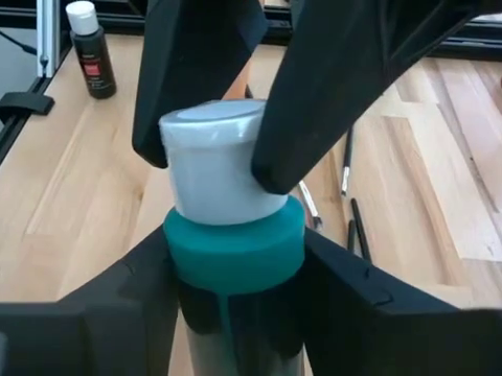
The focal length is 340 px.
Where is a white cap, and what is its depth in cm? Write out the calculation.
Pixel: (82, 16)
Endpoints: (69, 21), (96, 14)
Apparent size = √((96 - 69)² + (21 - 14)²) = 28 px
Actual size ≈ 2.6 cm
Distance = focal length × actual size / apparent size = 340 × 2.6 / 28 = 31.6 cm
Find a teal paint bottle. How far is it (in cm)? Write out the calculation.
Pixel: (233, 228)
Endpoints: (168, 240), (304, 236)
Apparent size = √((304 - 168)² + (240 - 236)²) = 136 px
Actual size ≈ 3.1 cm
Distance = focal length × actual size / apparent size = 340 × 3.1 / 136 = 7.8 cm
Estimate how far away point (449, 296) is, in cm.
26.3
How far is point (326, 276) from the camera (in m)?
0.072
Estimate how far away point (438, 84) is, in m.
0.421
